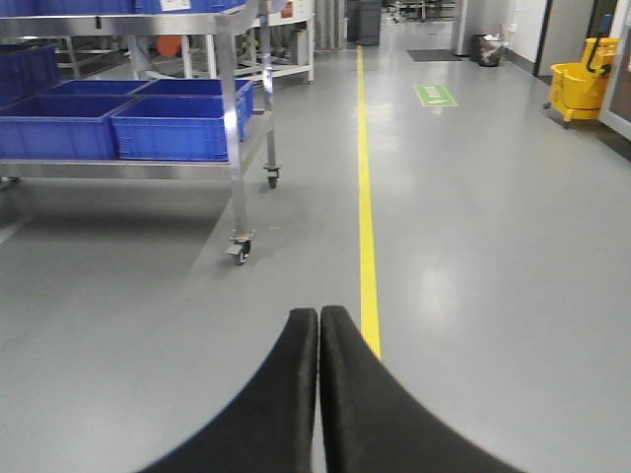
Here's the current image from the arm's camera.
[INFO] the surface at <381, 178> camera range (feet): 8.6
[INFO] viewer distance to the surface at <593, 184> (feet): 8.2
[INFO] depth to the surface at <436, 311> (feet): 5.3
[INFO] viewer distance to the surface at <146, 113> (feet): 6.7
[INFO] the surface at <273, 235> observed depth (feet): 6.9
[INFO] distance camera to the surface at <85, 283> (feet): 5.9
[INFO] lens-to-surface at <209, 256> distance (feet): 6.4
